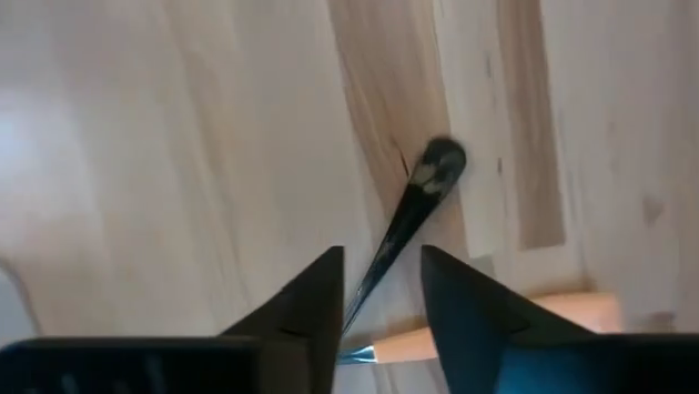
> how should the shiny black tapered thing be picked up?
grip it gently across its narrow middle
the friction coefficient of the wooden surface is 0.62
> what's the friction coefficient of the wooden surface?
0.62
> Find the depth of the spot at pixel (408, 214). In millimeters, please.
165
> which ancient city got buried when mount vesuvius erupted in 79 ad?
pompeii was buried by that eruption, along with nearby towns like herculaneum.
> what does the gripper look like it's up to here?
it seems to be moving in to pick up one of the slim objects lying on the wooden surface.
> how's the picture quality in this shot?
it's soft and a bit blurry, with a bright glare on the left side.
